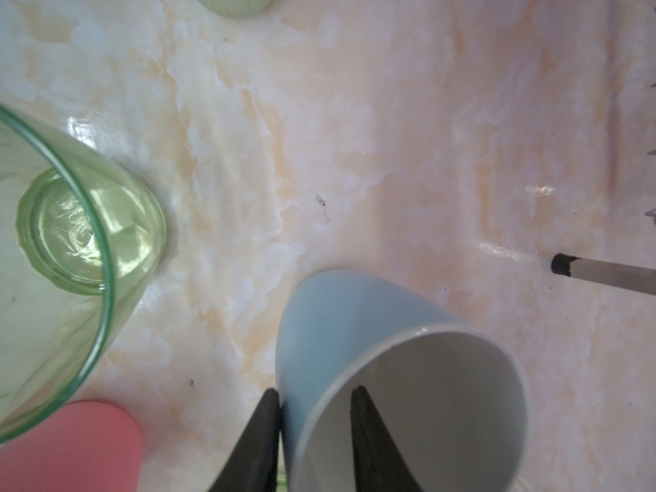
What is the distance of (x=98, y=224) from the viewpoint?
0.202ft

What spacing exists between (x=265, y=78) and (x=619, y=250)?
317mm

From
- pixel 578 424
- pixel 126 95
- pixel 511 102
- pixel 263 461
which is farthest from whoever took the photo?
pixel 578 424

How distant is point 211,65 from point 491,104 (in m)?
0.18

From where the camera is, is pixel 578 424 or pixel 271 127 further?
pixel 578 424

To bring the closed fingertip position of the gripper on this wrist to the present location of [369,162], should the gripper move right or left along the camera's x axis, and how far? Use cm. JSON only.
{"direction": "right", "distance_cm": 3.1}

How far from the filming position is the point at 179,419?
0.16 metres

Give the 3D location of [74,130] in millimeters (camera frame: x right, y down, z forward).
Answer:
(-123, -53, 127)

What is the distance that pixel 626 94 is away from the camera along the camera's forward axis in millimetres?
224

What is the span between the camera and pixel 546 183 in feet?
0.71

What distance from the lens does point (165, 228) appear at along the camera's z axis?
0.14 metres

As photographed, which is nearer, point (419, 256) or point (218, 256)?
point (218, 256)

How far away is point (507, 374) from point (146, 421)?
189mm

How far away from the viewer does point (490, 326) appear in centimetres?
22.3

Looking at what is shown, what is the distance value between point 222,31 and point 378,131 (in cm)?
9.9

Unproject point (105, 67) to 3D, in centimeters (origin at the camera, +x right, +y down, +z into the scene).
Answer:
(-10.7, -8.0, 12.7)

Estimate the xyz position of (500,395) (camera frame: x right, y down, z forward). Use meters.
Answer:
(0.060, 0.049, 0.098)

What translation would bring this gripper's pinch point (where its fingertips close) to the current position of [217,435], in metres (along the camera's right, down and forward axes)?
(-0.066, 0.063, 0.078)

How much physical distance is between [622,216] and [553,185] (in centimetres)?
8.4

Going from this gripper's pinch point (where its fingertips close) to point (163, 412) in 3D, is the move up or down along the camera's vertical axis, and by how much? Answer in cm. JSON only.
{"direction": "down", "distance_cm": 4.3}

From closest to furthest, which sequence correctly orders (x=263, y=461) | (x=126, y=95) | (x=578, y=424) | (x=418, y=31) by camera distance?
(x=263, y=461)
(x=126, y=95)
(x=418, y=31)
(x=578, y=424)

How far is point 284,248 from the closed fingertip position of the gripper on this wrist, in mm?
90

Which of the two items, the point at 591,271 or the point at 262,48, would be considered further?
the point at 591,271

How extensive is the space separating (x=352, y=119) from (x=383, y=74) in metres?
0.03

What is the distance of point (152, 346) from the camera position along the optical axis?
15.3 centimetres

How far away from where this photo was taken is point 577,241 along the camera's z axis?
0.771 ft

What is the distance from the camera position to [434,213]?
192mm
